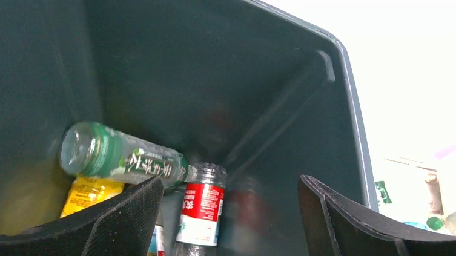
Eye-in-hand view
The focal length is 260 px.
Input: The green-label bottle @ x=122, y=157 remains still. In the picture, must the red-label bottle @ x=201, y=212 travel down or up to get to it?
Output: Up.
Input: Is the green-label bottle @ x=122, y=157 narrow enough to fit between gripper fingers that open to 12 centimetres?
Output: Yes.
Input: Which horizontal direction in the frame leads the green-label bottle @ x=122, y=157 to the red-label bottle @ x=201, y=212?
Output: Right.
